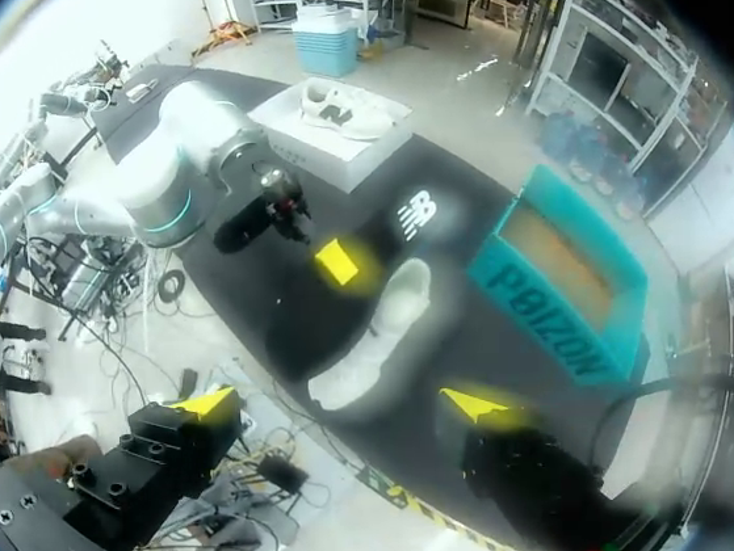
Find the depth of the spot at (343, 144). [metres] Leave out the unit.
Answer: 0.697
Need depth of the spot at (301, 99) from the camera. [metres] Leave out the unit.
Answer: 0.680
I'm wondering how far the spot at (411, 105) is from the spot at (338, 256). [metres] Leave out the unit.
Answer: 2.304
depth check: the spot at (338, 256) vs the spot at (293, 388), which is farther
Answer: spot at (293, 388)
Camera distance of the spot at (485, 171)? [metres] Leave out the unit.
Answer: 1.727
From the camera, how far is the spot at (411, 105)? [metres] Leave out the unit.
Answer: 2.017
How far away does the spot at (496, 311) sit from the point where this was shot? [metres] Leave out the unit.
Answer: 0.526
